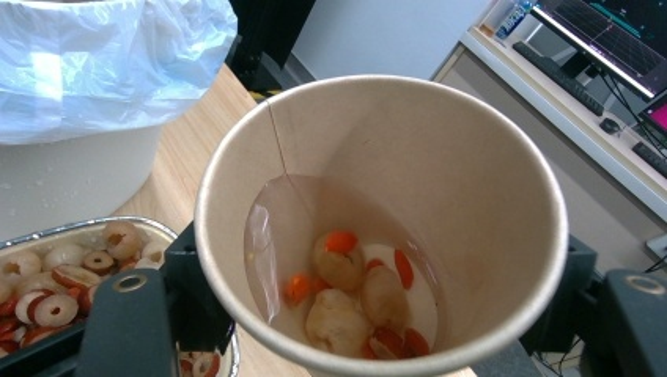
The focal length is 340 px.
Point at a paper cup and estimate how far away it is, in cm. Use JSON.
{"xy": [390, 134], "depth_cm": 10.9}
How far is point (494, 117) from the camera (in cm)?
8.5
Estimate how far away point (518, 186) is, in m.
0.08
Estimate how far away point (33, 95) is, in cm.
16.4
